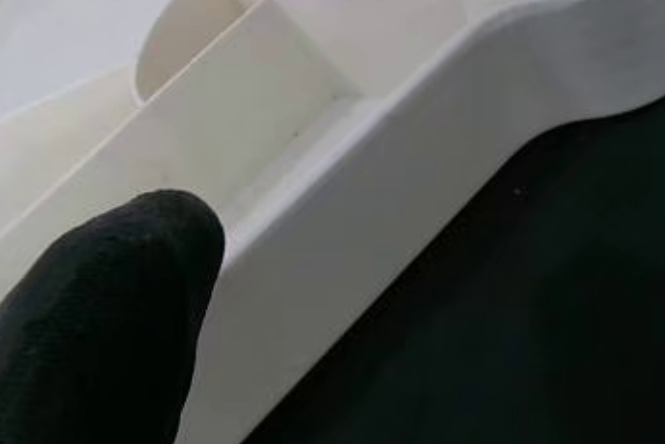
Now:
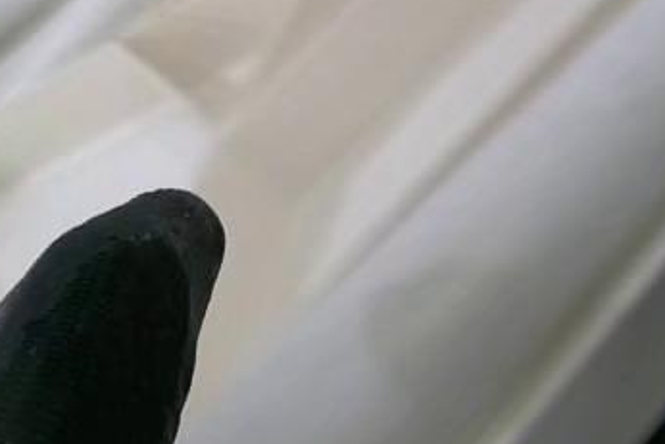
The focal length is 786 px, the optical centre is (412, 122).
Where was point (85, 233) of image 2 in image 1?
on the gripper
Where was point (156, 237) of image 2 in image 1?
on the gripper
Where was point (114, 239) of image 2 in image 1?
on the gripper
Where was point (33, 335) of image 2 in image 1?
on the gripper
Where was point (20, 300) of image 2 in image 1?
on the gripper
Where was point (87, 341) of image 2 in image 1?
on the gripper
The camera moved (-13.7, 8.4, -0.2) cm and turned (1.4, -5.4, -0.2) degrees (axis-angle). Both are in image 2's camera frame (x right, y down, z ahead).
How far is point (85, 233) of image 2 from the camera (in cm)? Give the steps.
Match in image 1: it moves with the camera, so can't triangulate
Estimated depth: about 8.1 cm
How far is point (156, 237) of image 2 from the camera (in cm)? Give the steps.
Match in image 1: it moves with the camera, so can't triangulate
Estimated depth: about 8.3 cm
